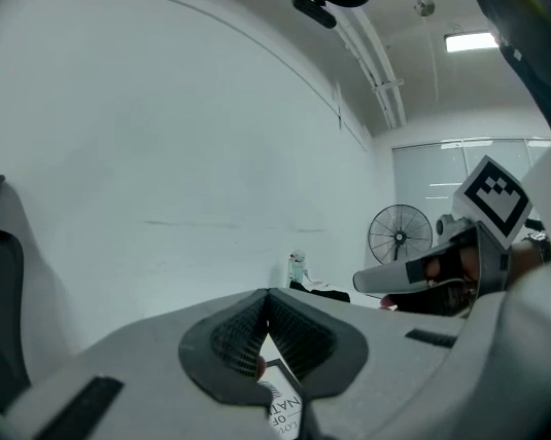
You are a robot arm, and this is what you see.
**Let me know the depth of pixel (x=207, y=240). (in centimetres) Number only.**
52.8

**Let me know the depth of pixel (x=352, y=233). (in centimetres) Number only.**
148.5

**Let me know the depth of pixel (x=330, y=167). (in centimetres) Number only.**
112.1

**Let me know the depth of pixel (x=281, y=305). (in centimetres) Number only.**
9.3

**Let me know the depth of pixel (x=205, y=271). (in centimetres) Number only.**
52.6

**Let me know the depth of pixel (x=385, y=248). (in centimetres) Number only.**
176.5

